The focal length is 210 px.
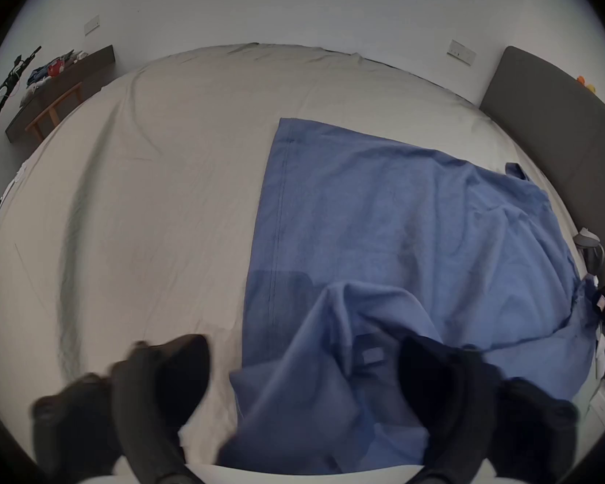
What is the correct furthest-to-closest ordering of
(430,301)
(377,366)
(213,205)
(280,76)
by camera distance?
(280,76) → (213,205) → (430,301) → (377,366)

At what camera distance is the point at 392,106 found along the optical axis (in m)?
0.339

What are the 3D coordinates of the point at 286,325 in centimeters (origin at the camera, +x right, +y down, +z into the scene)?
(-1.0, 5.0, 11.8)

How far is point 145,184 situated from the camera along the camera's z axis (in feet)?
0.543

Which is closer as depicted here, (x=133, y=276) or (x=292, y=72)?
(x=133, y=276)

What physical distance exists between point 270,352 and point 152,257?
0.360ft

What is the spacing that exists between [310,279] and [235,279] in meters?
0.050

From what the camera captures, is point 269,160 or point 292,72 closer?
point 269,160

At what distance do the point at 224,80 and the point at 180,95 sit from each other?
0.105m

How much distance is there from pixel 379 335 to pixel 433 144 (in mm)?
319

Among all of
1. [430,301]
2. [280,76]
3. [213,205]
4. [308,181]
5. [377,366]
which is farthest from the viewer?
[280,76]

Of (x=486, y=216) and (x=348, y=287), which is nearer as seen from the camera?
(x=348, y=287)

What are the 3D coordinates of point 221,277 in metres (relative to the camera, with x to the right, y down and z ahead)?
(-0.054, 0.024, 0.131)

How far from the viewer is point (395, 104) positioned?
35.1 cm

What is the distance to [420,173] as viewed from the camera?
0.212 meters

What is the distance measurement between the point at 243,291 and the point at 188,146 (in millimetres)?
185

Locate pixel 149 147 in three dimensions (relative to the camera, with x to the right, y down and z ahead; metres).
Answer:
(-0.193, -0.119, 0.198)

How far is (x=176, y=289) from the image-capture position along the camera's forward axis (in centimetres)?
12.2

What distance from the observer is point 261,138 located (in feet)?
0.713

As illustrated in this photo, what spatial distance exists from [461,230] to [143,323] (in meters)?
0.285

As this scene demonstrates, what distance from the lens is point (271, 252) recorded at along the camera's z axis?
145 millimetres

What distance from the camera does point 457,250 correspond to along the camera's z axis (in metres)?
0.161

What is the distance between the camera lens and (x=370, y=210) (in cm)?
17.3
